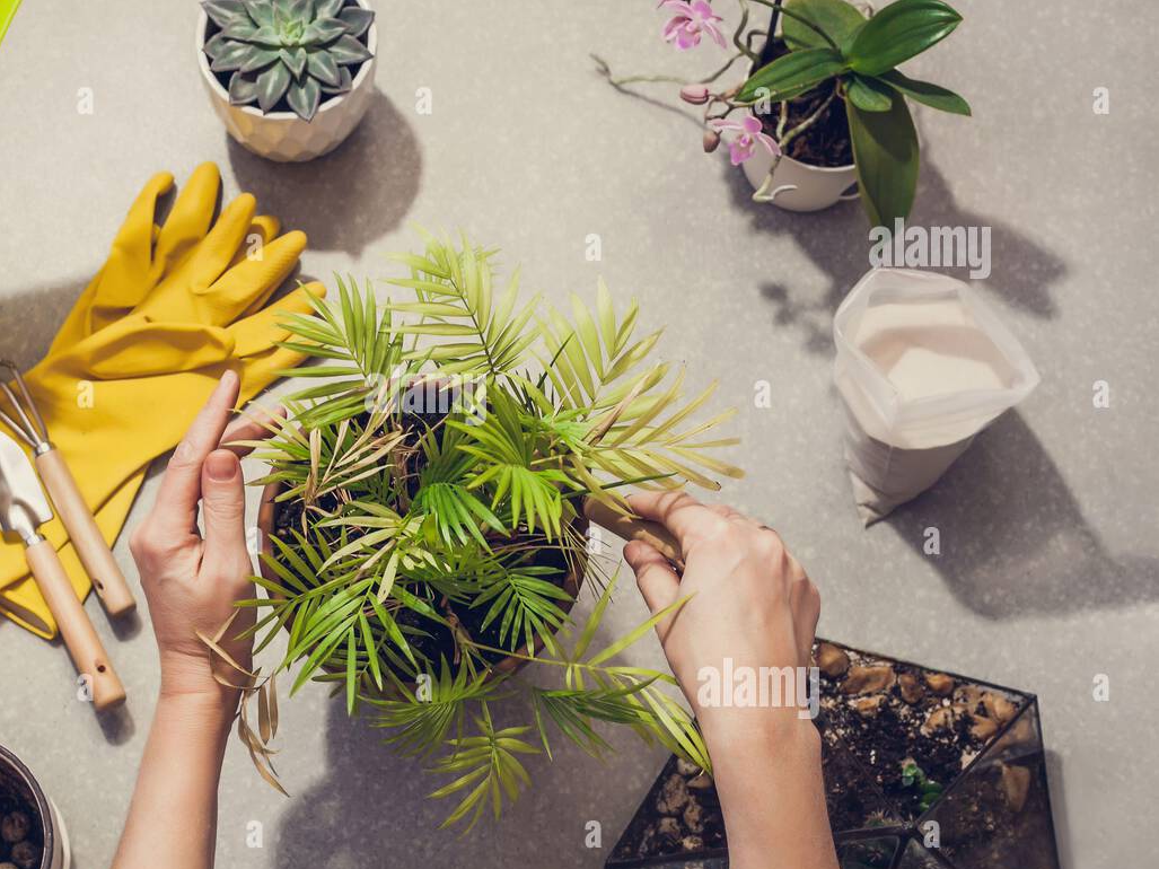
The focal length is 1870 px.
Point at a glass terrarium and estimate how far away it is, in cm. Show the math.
Location: (881, 786)
Opposite edges: (614, 846), (1045, 763)
Apparent size = √((1045 - 614)² + (846 - 763)²) = 439 px
Physical size ≈ 24.1 cm
Distance from the camera = focal length · physical size / apparent size = 1870 · 24.1 / 439 = 102.7 cm
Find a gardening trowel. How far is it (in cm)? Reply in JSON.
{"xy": [42, 558], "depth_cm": 107.9}
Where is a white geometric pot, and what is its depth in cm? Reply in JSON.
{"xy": [287, 123], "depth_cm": 107.0}
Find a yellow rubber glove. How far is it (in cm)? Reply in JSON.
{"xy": [107, 388], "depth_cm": 111.5}
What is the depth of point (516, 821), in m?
1.08
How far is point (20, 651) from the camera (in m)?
1.09
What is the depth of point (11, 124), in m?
1.15
